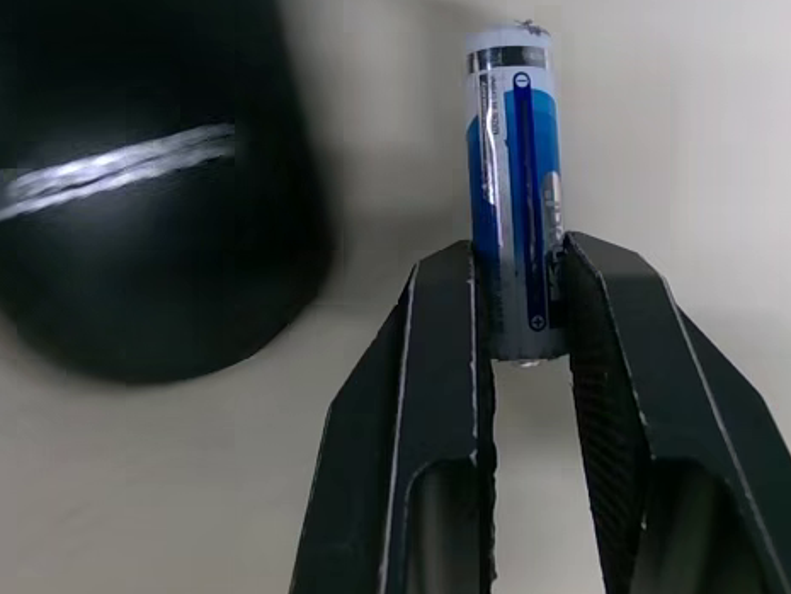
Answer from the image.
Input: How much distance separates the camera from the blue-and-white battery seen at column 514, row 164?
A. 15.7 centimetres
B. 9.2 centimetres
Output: B. 9.2 centimetres
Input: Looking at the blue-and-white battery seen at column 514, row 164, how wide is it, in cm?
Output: 1.2 centimetres
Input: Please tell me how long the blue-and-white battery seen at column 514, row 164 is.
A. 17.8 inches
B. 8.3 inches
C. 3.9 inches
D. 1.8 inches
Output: D. 1.8 inches
